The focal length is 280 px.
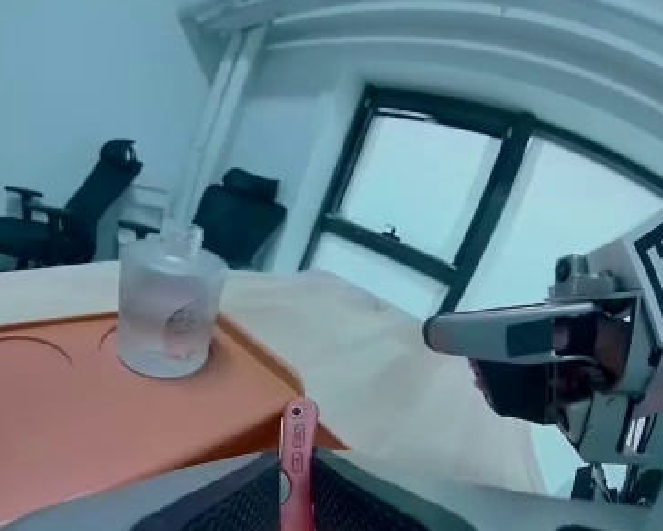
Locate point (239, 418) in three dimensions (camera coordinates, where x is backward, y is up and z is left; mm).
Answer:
(-143, -91, 53)

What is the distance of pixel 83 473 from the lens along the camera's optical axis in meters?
0.065

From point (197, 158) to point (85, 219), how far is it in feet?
2.645

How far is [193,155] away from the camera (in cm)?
169.5

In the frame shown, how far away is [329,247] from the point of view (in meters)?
1.797

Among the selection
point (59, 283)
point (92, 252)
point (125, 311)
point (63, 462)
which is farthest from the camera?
point (92, 252)

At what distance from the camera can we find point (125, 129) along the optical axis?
4.793ft

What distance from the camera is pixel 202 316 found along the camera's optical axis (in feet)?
0.495

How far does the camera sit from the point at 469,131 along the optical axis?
1413 millimetres

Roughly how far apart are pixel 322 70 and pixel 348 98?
221 millimetres

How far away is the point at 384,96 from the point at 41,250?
204.1cm

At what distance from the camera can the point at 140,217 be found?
1732 mm

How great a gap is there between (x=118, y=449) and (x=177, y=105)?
2.242 m

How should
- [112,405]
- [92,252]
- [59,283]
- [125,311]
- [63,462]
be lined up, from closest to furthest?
[63,462] < [112,405] < [125,311] < [59,283] < [92,252]

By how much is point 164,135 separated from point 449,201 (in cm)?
186.4

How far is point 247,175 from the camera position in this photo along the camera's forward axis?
1.567m

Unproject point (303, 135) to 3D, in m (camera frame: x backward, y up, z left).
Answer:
(-1.556, 0.749, 0.140)

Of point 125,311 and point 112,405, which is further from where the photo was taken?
point 125,311

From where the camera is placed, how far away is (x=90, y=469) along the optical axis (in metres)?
0.068

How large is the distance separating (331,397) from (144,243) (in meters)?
0.266

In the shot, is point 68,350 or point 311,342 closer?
point 68,350

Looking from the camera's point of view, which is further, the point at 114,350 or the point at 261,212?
the point at 261,212

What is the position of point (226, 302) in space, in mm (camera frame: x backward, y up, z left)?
(-447, -60, 177)
